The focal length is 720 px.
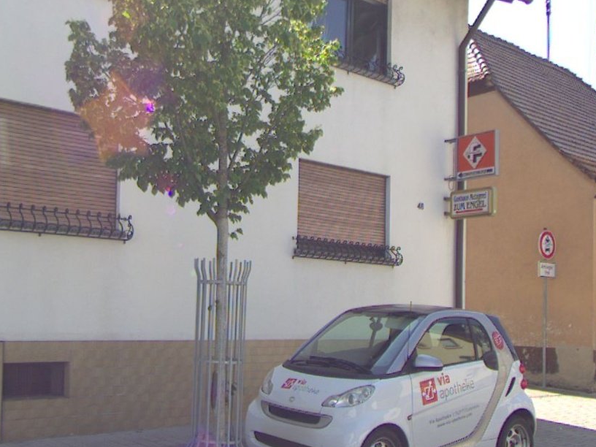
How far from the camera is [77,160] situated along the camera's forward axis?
8126 mm

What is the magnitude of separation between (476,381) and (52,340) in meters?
4.38

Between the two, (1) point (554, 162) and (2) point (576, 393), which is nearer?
(2) point (576, 393)

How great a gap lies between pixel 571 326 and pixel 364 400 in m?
11.5

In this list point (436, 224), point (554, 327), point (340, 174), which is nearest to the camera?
point (340, 174)

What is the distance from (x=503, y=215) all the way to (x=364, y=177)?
7.11 metres

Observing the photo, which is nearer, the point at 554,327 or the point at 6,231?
the point at 6,231

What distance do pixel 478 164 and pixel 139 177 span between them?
784cm

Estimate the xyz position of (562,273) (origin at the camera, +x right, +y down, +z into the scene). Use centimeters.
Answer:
(559, 108, 1652)

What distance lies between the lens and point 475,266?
18.0m

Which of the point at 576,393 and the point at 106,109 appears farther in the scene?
the point at 576,393

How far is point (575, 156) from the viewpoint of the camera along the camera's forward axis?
1673 cm

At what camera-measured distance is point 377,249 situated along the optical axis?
11.6 metres

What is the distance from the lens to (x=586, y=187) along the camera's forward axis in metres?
16.3

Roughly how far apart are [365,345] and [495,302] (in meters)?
10.4

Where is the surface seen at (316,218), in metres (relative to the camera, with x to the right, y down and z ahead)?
(0.24, -0.07, 10.78)

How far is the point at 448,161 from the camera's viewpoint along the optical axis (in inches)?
507

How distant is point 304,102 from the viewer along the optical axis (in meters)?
6.33

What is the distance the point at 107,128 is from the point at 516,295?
13504mm

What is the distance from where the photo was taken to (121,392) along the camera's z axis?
818cm

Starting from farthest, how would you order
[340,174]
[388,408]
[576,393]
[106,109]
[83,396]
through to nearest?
[576,393]
[340,174]
[83,396]
[388,408]
[106,109]

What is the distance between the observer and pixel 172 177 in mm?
5688

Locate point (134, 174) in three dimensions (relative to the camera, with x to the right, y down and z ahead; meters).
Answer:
(-1.29, -0.37, 5.57)
